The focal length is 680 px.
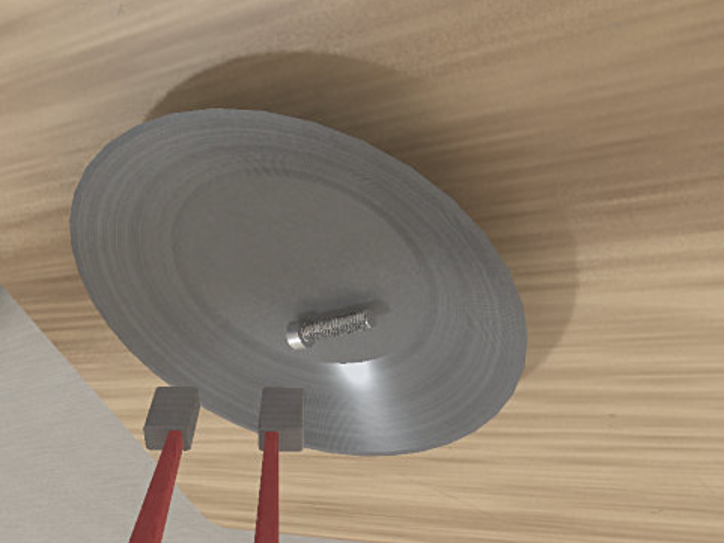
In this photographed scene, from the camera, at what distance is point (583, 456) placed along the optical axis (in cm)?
30.4

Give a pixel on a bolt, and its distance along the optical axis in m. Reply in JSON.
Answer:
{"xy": [336, 325], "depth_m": 0.268}

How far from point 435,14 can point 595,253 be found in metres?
0.095

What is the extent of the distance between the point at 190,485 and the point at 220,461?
49mm

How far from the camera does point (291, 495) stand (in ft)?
1.325

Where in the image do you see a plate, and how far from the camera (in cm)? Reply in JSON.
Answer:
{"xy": [283, 248], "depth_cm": 25.9}

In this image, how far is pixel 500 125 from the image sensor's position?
205mm

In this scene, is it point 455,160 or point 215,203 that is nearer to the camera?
point 455,160

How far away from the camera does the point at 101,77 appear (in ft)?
0.756

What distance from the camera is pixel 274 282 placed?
273 millimetres

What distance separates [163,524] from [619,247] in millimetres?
162

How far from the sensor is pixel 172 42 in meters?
0.214

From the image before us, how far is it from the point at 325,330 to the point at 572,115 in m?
0.125

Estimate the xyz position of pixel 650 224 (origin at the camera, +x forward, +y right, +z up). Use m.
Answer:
(0.216, 0.089, 0.015)

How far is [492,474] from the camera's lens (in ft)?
1.090

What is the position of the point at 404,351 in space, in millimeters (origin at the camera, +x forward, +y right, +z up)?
(280, 17, -32)

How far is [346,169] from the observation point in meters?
0.215
